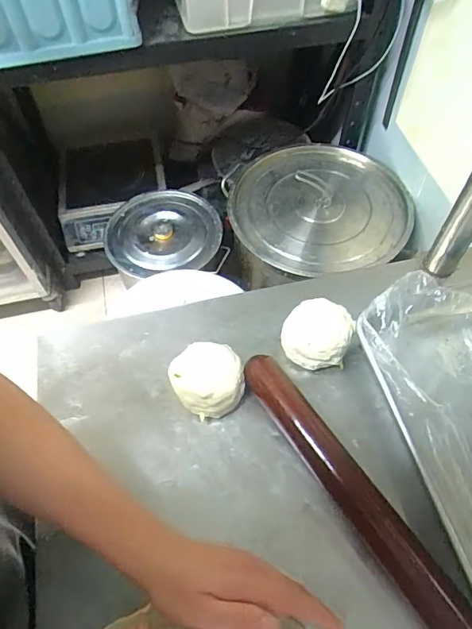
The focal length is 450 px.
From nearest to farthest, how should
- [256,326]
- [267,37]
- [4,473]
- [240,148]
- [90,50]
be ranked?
[4,473], [256,326], [90,50], [267,37], [240,148]

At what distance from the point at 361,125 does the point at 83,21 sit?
0.743 metres

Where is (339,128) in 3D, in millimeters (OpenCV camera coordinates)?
(298, -535, 1291)

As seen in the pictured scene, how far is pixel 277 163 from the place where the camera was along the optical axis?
4.194 ft

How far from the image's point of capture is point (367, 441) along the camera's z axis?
1.548 ft

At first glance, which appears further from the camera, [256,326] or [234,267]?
[234,267]

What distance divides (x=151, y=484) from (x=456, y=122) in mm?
1179

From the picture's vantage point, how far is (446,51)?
3.210ft

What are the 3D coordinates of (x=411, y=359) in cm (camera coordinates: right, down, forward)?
(18.9, 4.8, 48.5)

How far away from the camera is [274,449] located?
46.1cm

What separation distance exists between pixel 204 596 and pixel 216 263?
959mm

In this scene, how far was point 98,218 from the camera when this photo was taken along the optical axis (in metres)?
1.453

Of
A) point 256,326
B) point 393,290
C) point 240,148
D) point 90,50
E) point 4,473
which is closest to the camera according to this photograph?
point 4,473

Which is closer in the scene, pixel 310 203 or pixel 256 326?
pixel 256 326

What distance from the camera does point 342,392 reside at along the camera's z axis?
50.1 cm

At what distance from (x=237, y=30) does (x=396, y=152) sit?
558 millimetres

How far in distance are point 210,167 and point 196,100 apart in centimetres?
26.2

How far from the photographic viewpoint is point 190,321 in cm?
54.6

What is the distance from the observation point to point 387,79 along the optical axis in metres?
1.059

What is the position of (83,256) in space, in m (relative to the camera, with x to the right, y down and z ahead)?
(-0.519, -0.199, 1.533)

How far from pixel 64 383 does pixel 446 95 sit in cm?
110.3

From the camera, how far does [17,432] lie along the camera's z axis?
1.079ft

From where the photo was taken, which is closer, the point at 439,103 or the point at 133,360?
the point at 133,360
